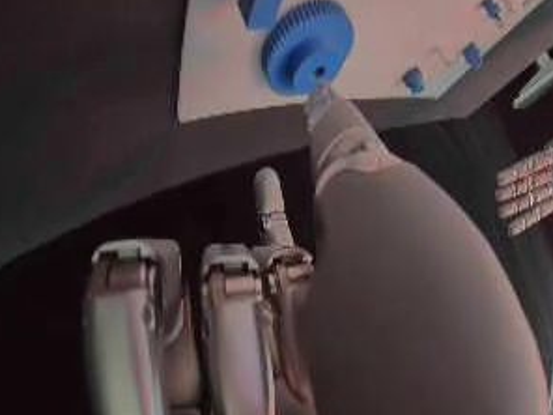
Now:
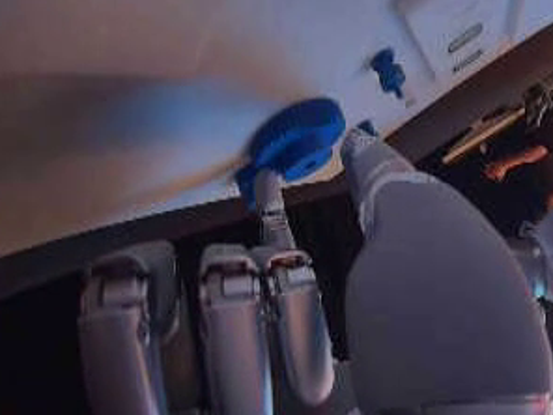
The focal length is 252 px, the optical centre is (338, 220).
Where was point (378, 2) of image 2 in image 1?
out of view
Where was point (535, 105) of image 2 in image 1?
out of view
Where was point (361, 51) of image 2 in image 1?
out of view
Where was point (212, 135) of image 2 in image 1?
[413, 38]
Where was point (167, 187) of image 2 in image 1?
[377, 72]
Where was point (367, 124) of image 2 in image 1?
[473, 44]
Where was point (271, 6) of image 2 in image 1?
out of view
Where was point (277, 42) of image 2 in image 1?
out of view
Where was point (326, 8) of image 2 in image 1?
out of view
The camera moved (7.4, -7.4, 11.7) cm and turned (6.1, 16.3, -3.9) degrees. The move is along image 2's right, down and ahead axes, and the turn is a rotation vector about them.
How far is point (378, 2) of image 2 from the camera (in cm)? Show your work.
In image 1: out of view, so can't triangulate
Depth by eye ≈ 8.3 cm
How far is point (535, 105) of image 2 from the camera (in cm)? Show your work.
In image 1: out of view, so can't triangulate
Depth by eye ≈ 109.2 cm
